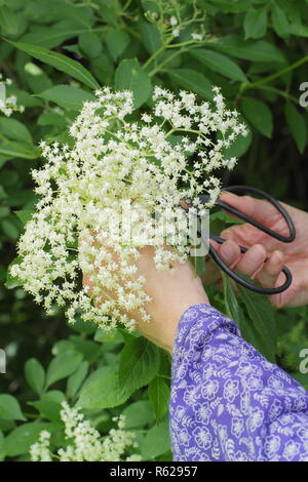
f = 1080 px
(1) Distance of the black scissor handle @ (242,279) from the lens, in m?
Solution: 0.928m
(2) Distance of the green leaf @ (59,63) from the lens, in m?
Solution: 0.946m
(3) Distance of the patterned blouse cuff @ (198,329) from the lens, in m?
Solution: 0.836m
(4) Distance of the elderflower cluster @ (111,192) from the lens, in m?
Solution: 0.847m
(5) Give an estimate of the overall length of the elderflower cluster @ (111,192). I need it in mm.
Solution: 221mm
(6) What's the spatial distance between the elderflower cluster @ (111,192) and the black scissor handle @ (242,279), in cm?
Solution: 15.4cm
